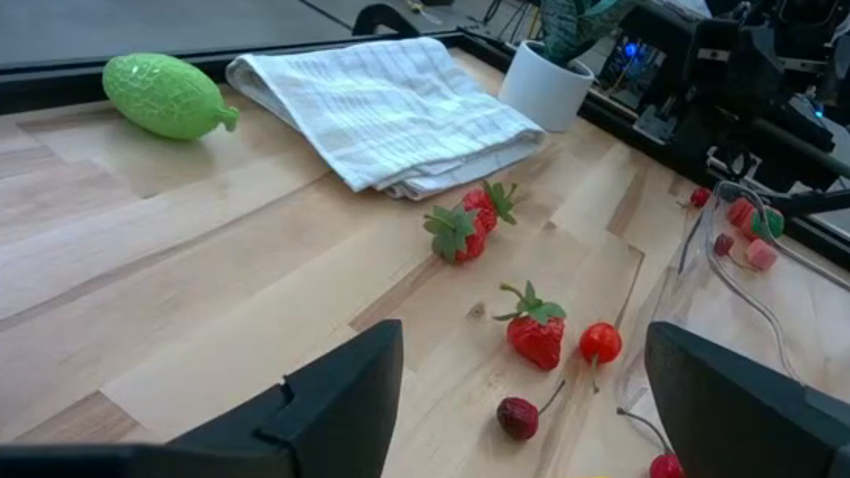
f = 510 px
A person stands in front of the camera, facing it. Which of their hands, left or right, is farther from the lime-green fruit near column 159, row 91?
Left

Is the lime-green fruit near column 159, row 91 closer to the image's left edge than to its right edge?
Yes

